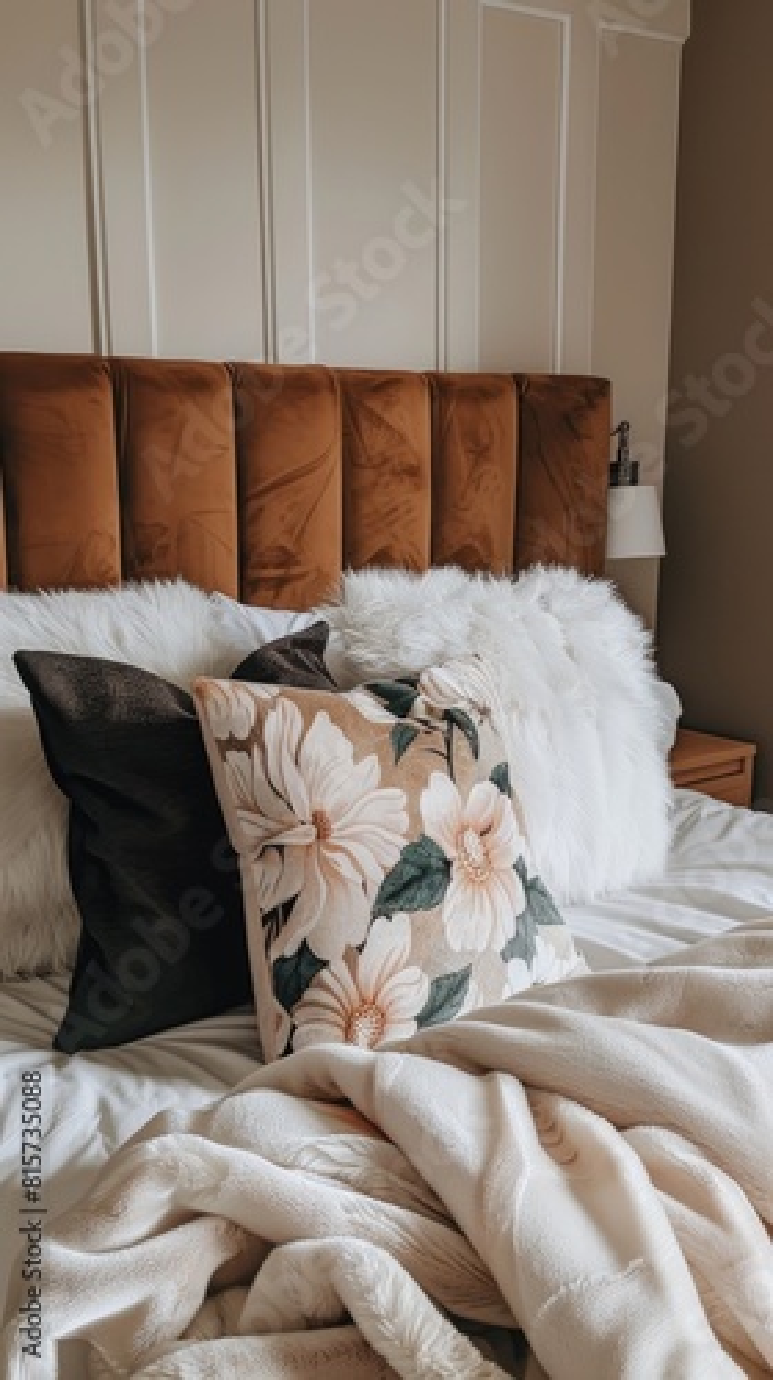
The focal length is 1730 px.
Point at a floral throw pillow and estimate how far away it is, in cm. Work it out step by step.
Pixel: (376, 854)
Opposite edges: (313, 691), (443, 1019)
Span in the image = √((443 - 313)² + (1019 - 691)²) = 353 px
Physical span ≈ 41.5 cm
Distance = focal length · physical span / span in the image = 1730 · 41.5 / 353 = 203.4 cm
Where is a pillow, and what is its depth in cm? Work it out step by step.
Pixel: (147, 840)
Opposite edges: (136, 669), (153, 1028)
Span in the image = √((153 - 136)² + (1028 - 669)²) = 359 px
Physical span ≈ 43.4 cm
Distance = focal length · physical span / span in the image = 1730 · 43.4 / 359 = 209.1 cm
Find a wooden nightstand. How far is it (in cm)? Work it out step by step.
Pixel: (713, 765)
Opposite edges: (672, 749), (749, 782)
Span in the image = √((749 - 672)² + (782 - 749)²) = 84 px
Physical span ≈ 16.0 cm
Distance = focal length · physical span / span in the image = 1730 · 16.0 / 84 = 329.5 cm
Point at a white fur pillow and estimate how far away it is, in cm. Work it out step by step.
Pixel: (545, 702)
Opposite edges: (390, 569), (666, 851)
Span in the image = √((666 - 390)² + (851 - 569)²) = 395 px
Physical span ≈ 56.9 cm
Distance = focal length · physical span / span in the image = 1730 · 56.9 / 395 = 249.2 cm
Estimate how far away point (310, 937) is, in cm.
197.9
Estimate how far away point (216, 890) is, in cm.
212.4
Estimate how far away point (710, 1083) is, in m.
1.576
